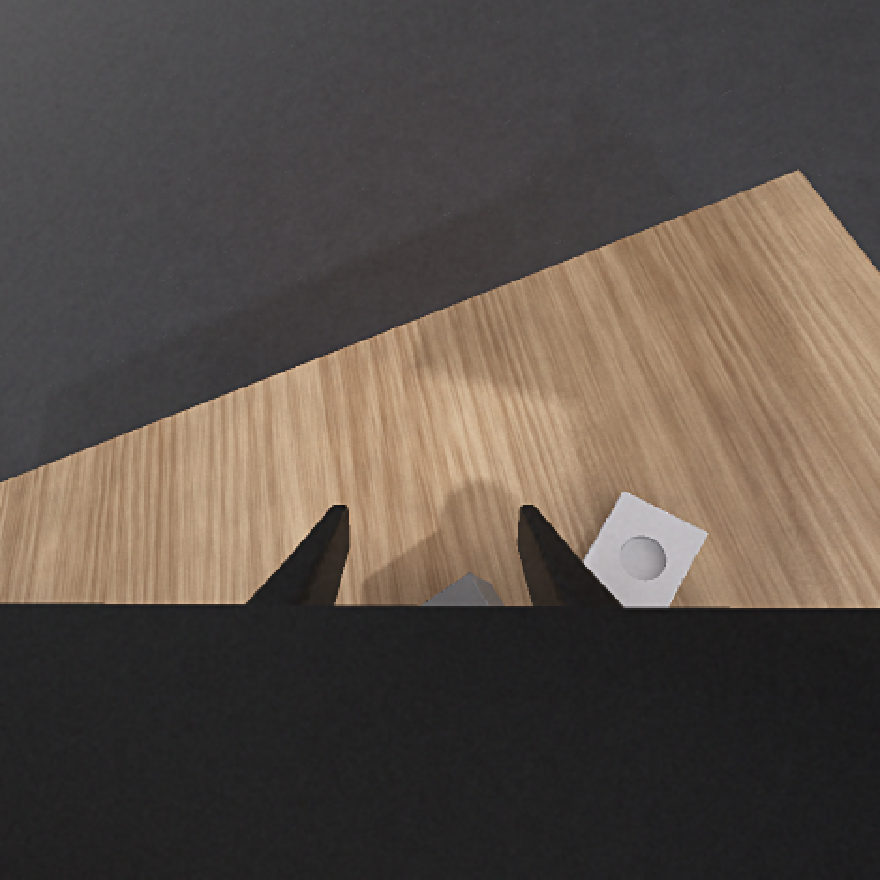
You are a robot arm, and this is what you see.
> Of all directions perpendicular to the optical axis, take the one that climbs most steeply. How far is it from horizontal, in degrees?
28 degrees
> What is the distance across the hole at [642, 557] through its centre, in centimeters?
1.6 centimeters
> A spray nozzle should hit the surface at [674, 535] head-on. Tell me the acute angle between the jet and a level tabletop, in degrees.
90 degrees
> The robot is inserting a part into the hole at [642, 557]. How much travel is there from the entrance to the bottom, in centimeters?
0.5 centimeters
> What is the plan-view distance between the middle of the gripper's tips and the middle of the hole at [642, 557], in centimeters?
5.0 centimeters
